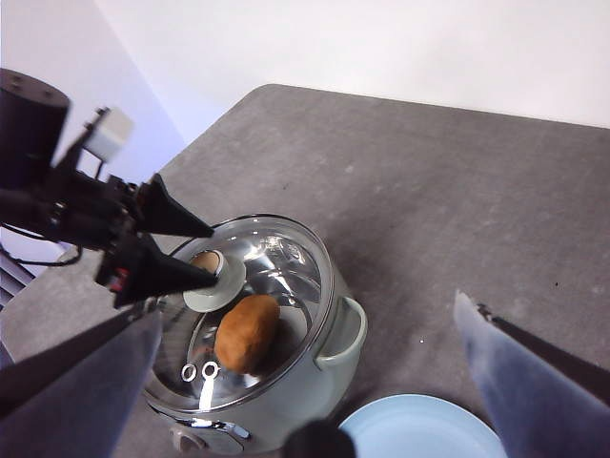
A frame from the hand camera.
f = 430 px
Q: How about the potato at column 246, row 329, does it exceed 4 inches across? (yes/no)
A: No.
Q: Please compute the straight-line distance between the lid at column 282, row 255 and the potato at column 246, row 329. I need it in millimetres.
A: 105 millimetres.
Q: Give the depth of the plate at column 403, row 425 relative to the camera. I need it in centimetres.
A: 44.5 centimetres.
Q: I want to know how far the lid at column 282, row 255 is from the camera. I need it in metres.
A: 0.535 metres.
